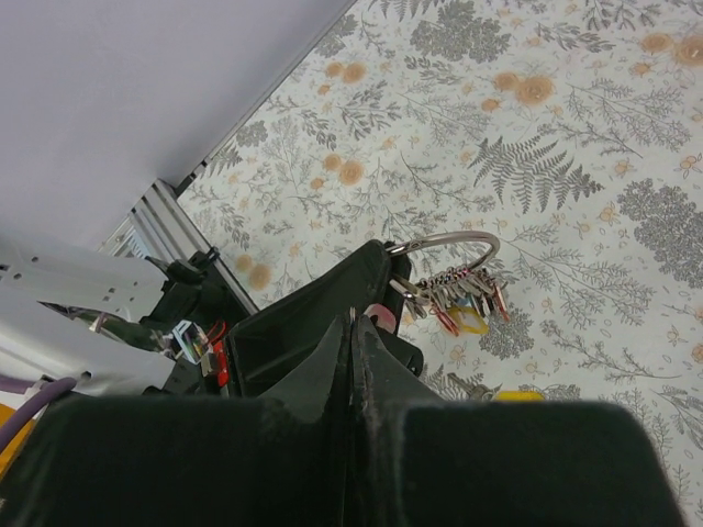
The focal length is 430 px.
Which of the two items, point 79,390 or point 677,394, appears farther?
point 677,394

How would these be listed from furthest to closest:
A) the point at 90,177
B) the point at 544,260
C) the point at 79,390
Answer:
1. the point at 90,177
2. the point at 544,260
3. the point at 79,390

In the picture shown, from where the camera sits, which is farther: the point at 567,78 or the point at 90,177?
the point at 90,177

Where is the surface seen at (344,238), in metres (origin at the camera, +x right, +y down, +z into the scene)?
(-0.015, -0.041, 0.596)

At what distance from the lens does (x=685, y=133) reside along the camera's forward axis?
18.30 inches

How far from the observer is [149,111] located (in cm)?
70.9

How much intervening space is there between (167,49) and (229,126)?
0.556 feet

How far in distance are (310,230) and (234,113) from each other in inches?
13.11

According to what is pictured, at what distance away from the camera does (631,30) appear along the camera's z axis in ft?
1.72

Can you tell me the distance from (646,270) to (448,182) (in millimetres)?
244

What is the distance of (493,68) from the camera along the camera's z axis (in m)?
0.58

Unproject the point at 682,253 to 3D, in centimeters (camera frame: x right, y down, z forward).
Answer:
(33.3, -1.6, 43.2)

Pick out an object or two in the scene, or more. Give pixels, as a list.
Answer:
- keyring [446,238]
- loose yellow-headed key [514,395]

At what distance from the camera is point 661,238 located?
443mm

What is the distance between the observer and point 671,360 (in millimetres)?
409

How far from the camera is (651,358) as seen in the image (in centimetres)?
41.6

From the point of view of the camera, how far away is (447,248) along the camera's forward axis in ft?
1.75

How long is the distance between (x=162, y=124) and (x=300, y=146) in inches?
10.19
